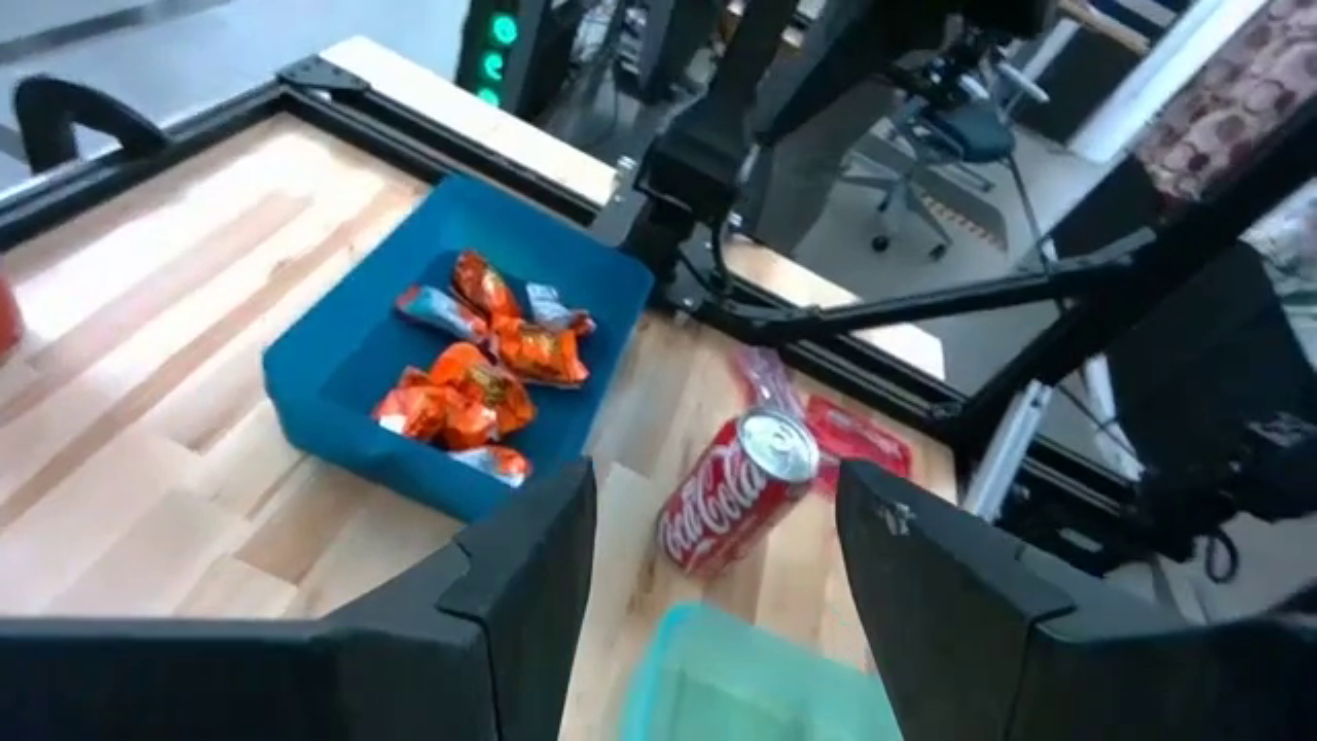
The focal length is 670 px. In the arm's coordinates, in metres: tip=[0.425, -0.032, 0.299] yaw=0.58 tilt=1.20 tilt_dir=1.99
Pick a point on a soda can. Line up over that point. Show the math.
Soda can: at (752, 474)
Going straight down, the gripper lands: below the picture
Gap right in the picture ≈ 0.119 m
Gap up in the picture ≈ 0.176 m
Picture right, in the arm's axes = (cos(yaw), sin(yaw)) = (cos(0.58), sin(0.58)) = (0.836, 0.548)
Picture up, in the arm's axes = (-sin(yaw), cos(yaw)) = (-0.548, 0.836)
Move = gap right × picture right + gap up × picture up = 0.119 × (0.836, 0.548) + 0.176 × (-0.548, 0.836) = (0.003, 0.212) m
Target = tip + move = (0.425, -0.032) + (0.003, 0.212) = (0.428, 0.180) m
Distance to move = √(0.003² + 0.212²) = 0.212 m
Lined up before moving (within 0.02 m)? 0.212 ≥ 0.02, so no
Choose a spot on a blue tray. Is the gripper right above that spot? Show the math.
Blue tray: at (340, 357)
Going straight down, the gripper lands: below the picture
Gap right in the picture ≈ -0.136 m
Gap up in the picture ≈ 0.279 m
Picture right, in the arm's axes = (cos(yaw), sin(yaw)) = (cos(0.58), sin(0.58)) = (0.836, 0.548)
Picture up, in the arm's axes = (-sin(yaw), cos(yaw)) = (-0.548, 0.836)
Move = gap right × picture right + gap up × picture up = -0.136 × (0.836, 0.548) + 0.279 × (-0.548, 0.836) = (-0.267, 0.159) m
Target = tip + move = (0.425, -0.032) + (-0.267, 0.159) = (0.158, 0.127) m
Distance to move = √((-0.267)² + 0.159²) = 0.311 m
Lined up (within 0.02 m)? 0.311 ≥ 0.02, so no
